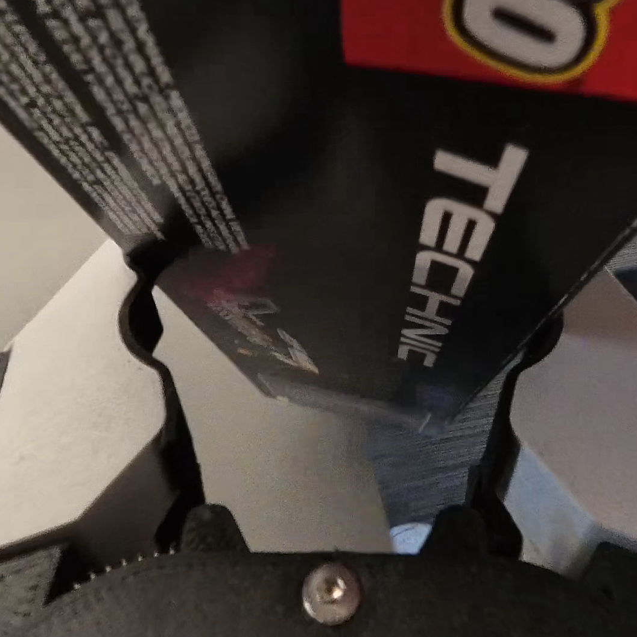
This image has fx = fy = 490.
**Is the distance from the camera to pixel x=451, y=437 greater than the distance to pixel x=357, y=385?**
Yep

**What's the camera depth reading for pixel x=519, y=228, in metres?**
0.064 m

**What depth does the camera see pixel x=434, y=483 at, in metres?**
0.973 m

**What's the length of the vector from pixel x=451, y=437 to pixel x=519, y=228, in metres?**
0.775 m

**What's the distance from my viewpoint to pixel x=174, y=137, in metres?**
0.068 m

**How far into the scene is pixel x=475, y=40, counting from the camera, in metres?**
0.042 m

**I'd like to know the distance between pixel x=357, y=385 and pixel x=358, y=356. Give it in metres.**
0.023 m

